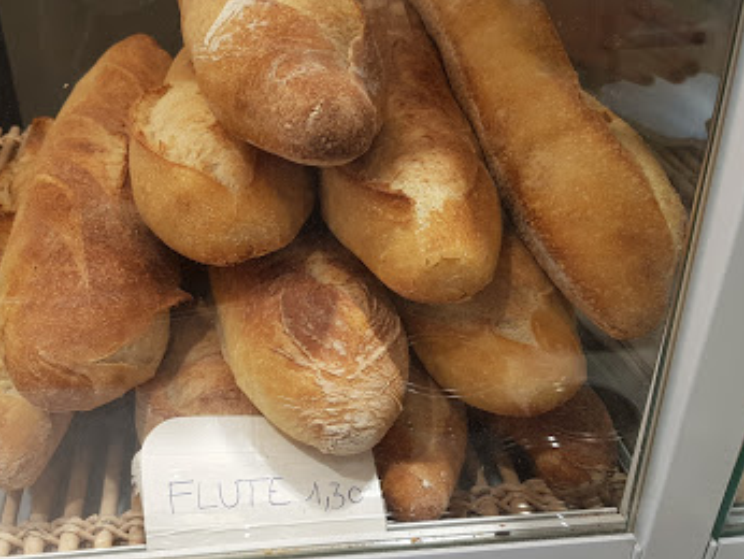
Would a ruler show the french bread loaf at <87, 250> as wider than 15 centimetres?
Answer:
No.
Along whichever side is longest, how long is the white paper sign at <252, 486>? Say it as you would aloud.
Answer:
Twelve centimetres.
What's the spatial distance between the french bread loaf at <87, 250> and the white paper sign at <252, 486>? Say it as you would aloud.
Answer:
Fifteen centimetres.
